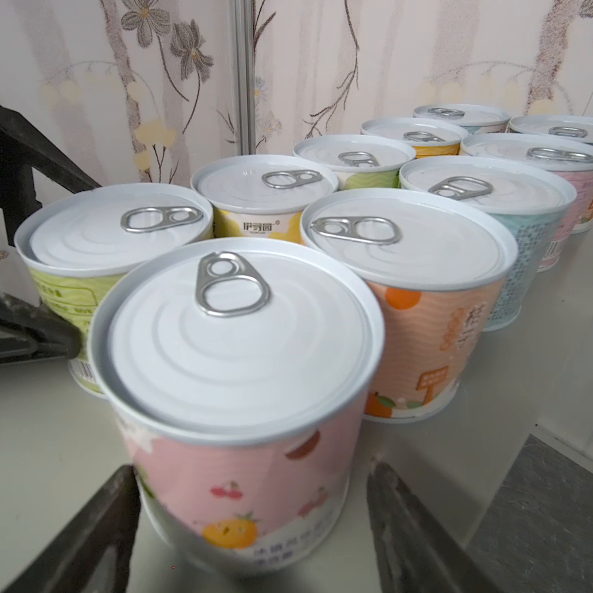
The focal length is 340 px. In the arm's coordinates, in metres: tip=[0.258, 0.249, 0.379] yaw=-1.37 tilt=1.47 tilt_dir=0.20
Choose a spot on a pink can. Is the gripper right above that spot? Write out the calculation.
Pink can: at (237, 356)
Spot straight below the gripper: (248, 486)
Gap right in the picture ≈ -0.001 m
Gap up in the picture ≈ 0.009 m
Picture right, in the arm's axes = (cos(yaw), sin(yaw)) = (cos(-1.37), sin(-1.37)) = (0.199, -0.980)
Picture up, in the arm's axes = (-sin(yaw), cos(yaw)) = (0.980, 0.199)
Move = gap right × picture right + gap up × picture up = -0.001 × (0.199, -0.980) + 0.009 × (0.980, 0.199) = (0.009, 0.003) m
New position = tip + move = (0.258, 0.249) + (0.009, 0.003) = (0.267, 0.252) m
Length of the move = √(0.009² + 0.003²) = 0.009 m
Lined up (within 0.02 m)? 0.009 < 0.02, so yes
